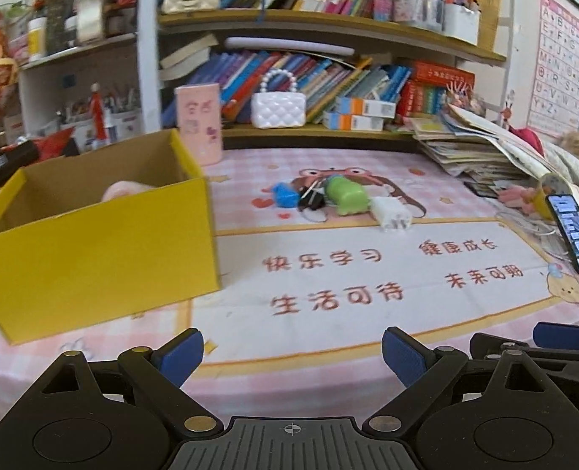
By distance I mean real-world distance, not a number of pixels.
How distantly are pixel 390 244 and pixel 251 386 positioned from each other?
25.2 cm

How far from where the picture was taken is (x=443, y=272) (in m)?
0.339

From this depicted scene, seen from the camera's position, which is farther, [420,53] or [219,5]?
[420,53]

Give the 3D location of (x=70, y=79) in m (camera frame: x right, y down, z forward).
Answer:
(-0.723, -0.529, 0.763)

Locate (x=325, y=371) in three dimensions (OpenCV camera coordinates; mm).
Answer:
(28, 106, 228)

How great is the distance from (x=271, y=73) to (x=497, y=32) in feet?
2.542

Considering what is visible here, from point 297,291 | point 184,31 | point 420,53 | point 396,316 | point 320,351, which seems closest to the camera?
point 320,351

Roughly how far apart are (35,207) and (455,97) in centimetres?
96.0

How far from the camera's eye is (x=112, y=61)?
0.775 m

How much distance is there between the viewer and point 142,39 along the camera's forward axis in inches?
20.92

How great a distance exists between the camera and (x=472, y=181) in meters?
0.618

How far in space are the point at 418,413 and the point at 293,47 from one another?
30.47 inches

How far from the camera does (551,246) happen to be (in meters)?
0.400

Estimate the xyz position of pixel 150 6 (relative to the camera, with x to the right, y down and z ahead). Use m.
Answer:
(-0.298, -0.497, 0.496)

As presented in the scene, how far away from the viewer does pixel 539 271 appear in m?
0.343

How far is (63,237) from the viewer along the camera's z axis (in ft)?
0.656

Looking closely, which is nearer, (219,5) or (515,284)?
(515,284)

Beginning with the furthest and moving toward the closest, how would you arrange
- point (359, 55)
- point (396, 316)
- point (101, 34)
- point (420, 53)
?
point (420, 53) > point (359, 55) > point (101, 34) > point (396, 316)

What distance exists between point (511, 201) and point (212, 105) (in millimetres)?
615

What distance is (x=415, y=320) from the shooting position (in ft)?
0.903

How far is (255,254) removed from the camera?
0.356m

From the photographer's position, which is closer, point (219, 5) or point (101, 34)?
point (101, 34)

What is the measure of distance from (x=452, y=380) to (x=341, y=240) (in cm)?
31.9
